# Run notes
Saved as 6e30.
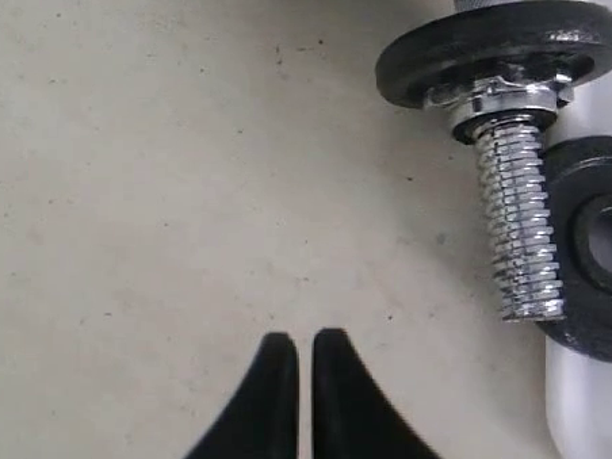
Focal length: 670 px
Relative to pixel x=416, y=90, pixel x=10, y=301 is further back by 5.9cm.
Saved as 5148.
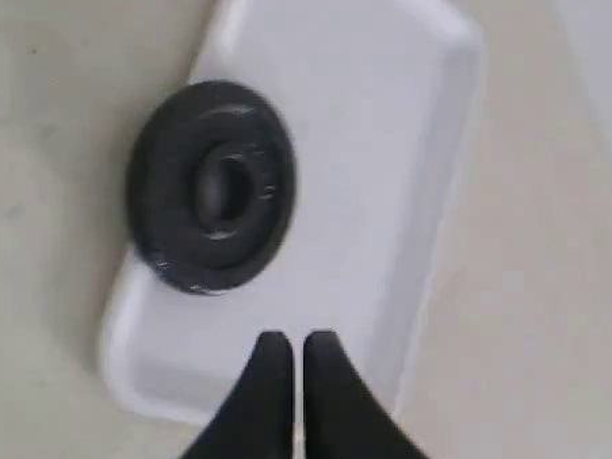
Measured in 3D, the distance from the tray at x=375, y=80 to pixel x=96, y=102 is 17.2cm.
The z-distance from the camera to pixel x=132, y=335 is 28.5cm.
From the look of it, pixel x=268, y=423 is 8.6cm from the camera.
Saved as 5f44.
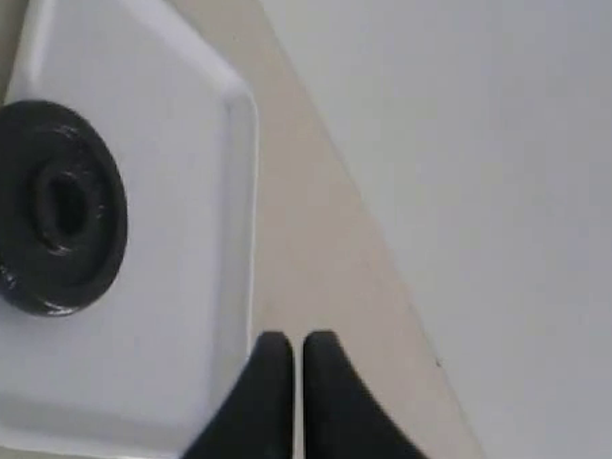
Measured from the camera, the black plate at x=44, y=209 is 27.4cm away.
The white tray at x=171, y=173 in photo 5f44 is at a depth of 40.0cm.
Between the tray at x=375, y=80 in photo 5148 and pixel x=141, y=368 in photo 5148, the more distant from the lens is the tray at x=375, y=80 in photo 5148.
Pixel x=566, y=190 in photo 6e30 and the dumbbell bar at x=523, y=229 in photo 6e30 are 6.1cm apart.
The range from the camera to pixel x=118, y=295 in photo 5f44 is 34.0cm.
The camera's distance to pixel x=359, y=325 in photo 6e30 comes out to 29.0cm.
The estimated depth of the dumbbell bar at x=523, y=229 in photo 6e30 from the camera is 22.6cm.
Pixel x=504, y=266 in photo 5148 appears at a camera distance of 48.6cm.
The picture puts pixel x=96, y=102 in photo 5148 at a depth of 27.3cm.
